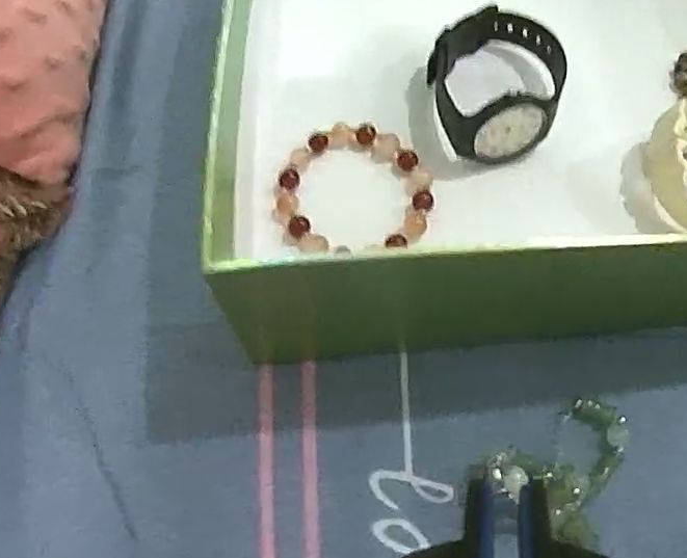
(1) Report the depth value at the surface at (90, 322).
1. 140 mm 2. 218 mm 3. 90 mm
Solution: 2.
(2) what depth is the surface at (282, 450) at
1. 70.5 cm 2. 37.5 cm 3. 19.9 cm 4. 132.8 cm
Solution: 3.
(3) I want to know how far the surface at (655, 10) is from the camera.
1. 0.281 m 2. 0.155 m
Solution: 1.
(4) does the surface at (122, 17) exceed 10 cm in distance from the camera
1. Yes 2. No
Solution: 1.
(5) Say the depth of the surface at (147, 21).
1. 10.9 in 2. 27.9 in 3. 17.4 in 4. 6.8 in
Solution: 1.
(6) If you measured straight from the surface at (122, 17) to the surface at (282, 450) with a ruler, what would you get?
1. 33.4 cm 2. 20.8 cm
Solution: 2.
